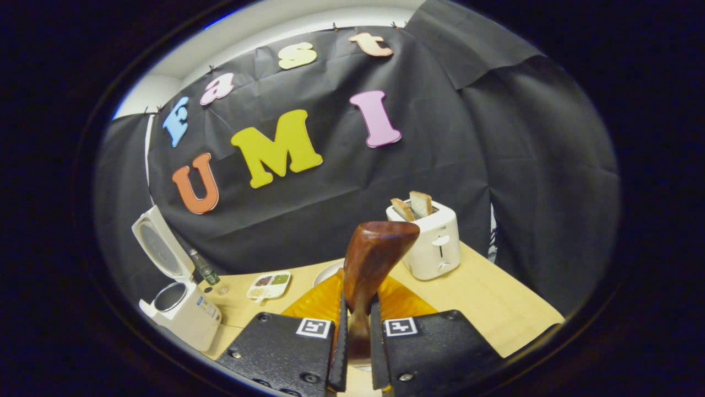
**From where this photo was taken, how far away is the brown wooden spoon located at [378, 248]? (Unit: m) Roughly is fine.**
0.08 metres

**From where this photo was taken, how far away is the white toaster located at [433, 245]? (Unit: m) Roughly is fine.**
0.32 metres

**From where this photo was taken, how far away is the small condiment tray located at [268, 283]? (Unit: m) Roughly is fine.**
0.49 metres

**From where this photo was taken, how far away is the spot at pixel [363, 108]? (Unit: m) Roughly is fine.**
0.69 metres

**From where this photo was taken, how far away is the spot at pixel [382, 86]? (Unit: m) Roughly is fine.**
0.67 metres

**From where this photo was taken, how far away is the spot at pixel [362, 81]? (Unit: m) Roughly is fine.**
0.66 metres

